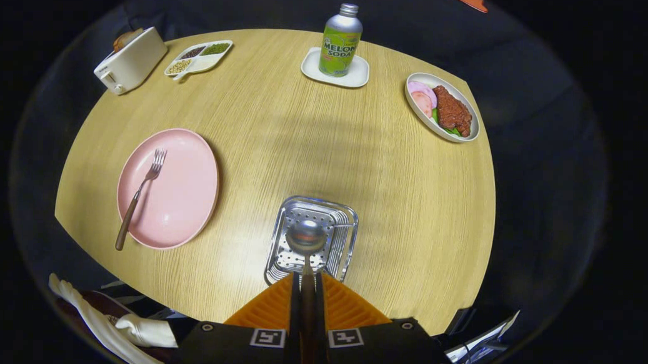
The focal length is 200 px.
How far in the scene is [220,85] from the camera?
0.325 meters

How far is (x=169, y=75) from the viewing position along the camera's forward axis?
11.84 inches

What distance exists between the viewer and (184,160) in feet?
0.869

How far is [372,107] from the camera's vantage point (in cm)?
34.9

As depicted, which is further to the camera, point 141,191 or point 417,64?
point 417,64

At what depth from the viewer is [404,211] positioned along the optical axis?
0.952 ft

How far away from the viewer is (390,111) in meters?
0.352

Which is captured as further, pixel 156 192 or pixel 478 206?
pixel 478 206

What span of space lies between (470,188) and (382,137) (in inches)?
8.35

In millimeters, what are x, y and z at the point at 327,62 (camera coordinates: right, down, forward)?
(12, -251, 315)

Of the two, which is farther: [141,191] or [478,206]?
[478,206]

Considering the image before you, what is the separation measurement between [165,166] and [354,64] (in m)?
0.432

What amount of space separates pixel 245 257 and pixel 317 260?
0.319 ft

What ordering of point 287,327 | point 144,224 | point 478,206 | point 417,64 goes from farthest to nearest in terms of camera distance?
point 417,64 > point 478,206 > point 144,224 > point 287,327

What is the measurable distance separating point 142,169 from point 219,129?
0.160m

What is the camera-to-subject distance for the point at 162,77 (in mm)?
317

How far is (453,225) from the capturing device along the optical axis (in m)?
0.295

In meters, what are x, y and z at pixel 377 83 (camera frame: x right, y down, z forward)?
(0.116, -0.239, 0.375)

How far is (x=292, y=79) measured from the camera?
34.8 cm

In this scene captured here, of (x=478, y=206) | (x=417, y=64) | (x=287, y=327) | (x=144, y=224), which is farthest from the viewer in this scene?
(x=417, y=64)

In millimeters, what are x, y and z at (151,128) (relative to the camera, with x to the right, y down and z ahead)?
(-327, -128, 277)

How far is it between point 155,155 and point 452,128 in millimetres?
546

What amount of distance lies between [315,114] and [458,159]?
290 mm
